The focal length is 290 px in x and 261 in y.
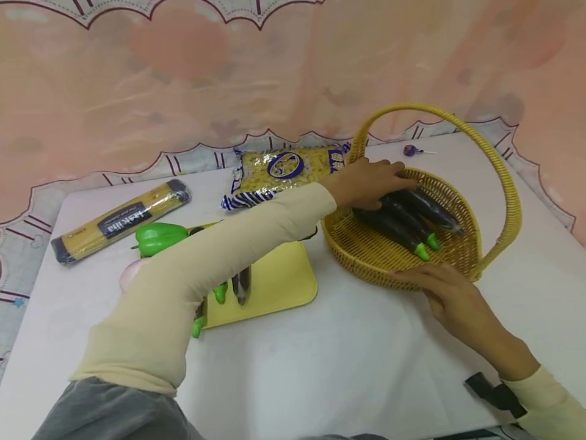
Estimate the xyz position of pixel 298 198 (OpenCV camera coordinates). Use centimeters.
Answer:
(0.6, -2.8, 33.2)

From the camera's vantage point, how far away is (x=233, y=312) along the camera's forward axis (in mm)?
488

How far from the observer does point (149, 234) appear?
19.91 inches

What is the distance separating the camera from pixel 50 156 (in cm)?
56.1

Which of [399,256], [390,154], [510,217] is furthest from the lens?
[390,154]

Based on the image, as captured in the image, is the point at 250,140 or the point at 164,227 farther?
the point at 250,140

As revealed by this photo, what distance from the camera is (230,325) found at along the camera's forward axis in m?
0.482

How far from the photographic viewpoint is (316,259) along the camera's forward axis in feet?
1.788

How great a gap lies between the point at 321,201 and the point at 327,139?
0.392 metres

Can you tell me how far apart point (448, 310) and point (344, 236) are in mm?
234

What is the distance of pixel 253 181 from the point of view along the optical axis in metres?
0.615

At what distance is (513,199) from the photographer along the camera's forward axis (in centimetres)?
30.7

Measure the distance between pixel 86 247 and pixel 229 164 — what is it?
34.7 cm

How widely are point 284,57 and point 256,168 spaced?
238mm

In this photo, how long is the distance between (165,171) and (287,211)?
465mm

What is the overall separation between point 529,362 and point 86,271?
0.689m

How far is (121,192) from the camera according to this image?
672mm

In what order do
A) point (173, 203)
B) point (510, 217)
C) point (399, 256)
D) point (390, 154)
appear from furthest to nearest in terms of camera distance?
point (390, 154), point (173, 203), point (399, 256), point (510, 217)

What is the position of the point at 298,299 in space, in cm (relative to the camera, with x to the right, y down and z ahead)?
(0.9, 14.8, 49.5)

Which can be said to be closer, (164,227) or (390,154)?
(164,227)

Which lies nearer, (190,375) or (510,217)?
(510,217)

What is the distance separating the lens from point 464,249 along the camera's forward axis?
0.491m

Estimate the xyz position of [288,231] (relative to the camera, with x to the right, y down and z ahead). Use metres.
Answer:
(-0.005, 0.015, 0.333)
